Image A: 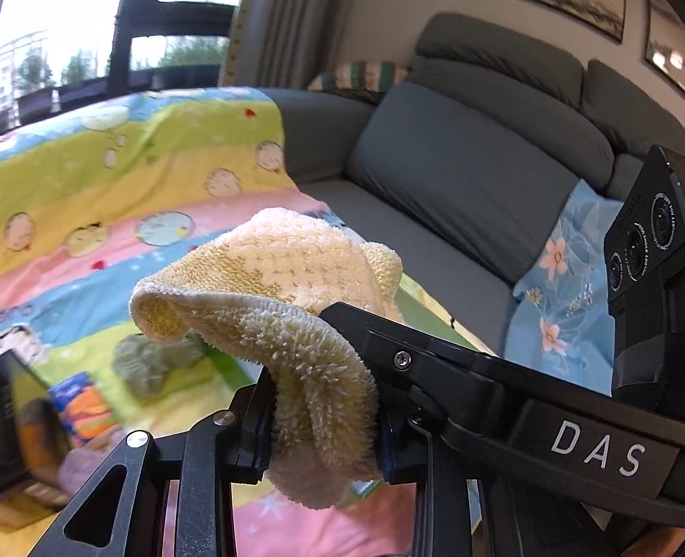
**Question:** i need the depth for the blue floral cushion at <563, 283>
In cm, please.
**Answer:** 53.4 cm

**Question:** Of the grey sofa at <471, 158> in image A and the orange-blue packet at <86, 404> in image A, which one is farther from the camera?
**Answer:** The grey sofa

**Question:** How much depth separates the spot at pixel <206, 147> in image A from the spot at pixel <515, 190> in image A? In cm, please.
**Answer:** 7.5 cm

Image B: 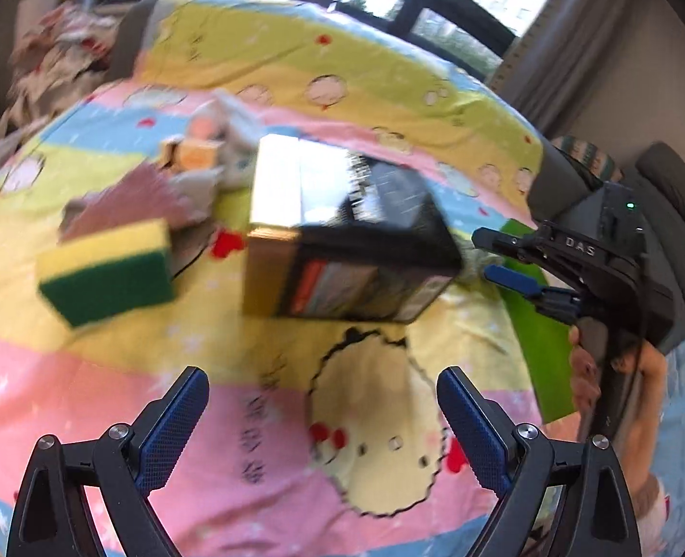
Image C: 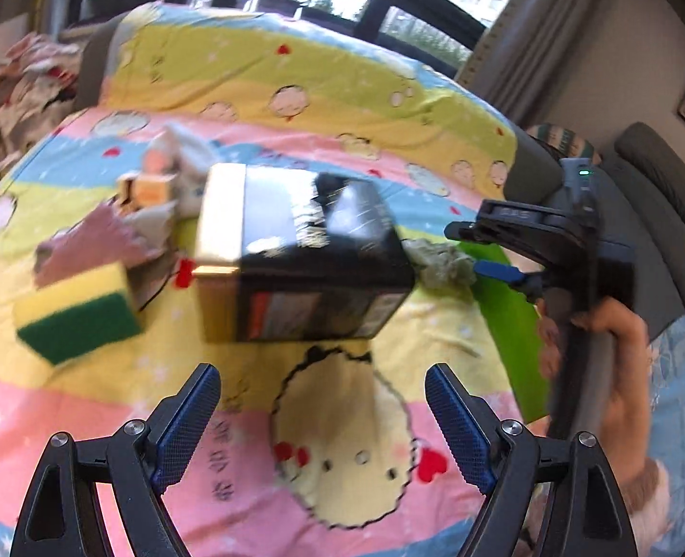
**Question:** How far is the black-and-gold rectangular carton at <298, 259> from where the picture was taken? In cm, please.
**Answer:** 17.2 cm

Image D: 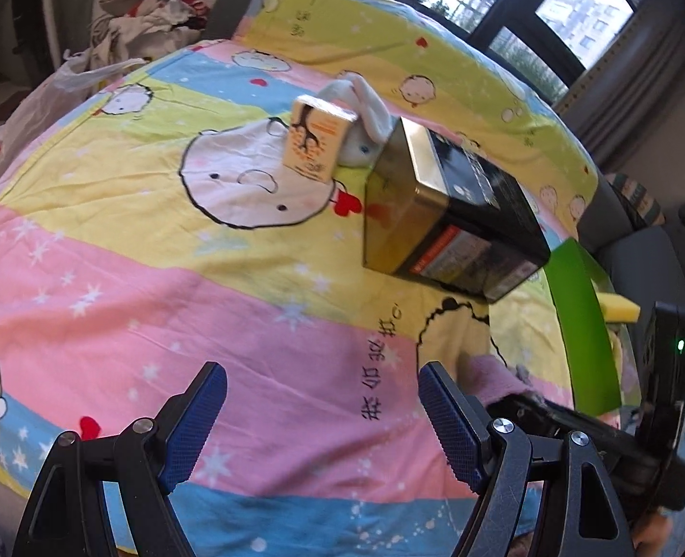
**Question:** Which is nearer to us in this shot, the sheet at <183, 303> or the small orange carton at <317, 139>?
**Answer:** The sheet

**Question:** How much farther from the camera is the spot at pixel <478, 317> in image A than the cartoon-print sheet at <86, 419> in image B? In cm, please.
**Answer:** 36.0 cm

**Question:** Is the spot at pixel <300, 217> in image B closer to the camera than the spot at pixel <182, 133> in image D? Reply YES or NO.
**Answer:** YES

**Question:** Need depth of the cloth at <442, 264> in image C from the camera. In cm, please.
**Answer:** 34.2 cm

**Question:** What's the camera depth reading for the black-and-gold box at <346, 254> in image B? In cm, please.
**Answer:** 16.8 cm

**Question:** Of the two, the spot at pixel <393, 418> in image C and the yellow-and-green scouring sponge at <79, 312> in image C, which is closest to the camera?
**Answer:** The yellow-and-green scouring sponge at <79, 312> in image C

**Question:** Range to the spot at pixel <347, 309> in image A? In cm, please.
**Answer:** 9.6 cm

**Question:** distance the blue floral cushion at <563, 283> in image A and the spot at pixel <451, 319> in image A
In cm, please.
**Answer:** 34.7 cm

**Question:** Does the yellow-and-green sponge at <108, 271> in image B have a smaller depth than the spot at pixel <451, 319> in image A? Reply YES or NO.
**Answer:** YES

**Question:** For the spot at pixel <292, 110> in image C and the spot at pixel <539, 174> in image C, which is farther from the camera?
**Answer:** The spot at pixel <539, 174> in image C

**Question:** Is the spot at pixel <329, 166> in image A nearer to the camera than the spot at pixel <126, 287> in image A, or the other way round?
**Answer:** The spot at pixel <126, 287> in image A

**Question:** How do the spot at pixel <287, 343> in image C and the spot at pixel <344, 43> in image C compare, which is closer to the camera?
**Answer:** The spot at pixel <287, 343> in image C

